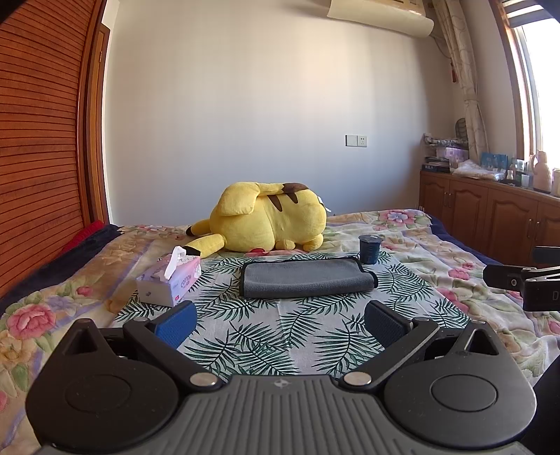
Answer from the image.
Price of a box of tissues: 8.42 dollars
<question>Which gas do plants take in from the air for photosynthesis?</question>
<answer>carbon dioxide</answer>
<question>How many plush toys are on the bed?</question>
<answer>There is one plush toy on the bed.</answer>
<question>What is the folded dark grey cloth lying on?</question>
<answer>the black-and-white patterned cloth</answer>
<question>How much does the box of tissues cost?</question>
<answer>8.42 dollars</answer>
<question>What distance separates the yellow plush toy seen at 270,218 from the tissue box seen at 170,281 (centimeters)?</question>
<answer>42.0 cm</answer>
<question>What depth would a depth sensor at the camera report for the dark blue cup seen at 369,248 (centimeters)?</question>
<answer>64.6 cm</answer>
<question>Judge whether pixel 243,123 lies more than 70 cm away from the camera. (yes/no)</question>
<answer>yes</answer>
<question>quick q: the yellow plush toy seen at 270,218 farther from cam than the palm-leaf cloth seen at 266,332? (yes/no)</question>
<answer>yes</answer>
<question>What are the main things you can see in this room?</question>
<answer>plush toy, tissue box, cup, folded cloth, patterned throw, cabinet, curtain, air conditioner</answer>
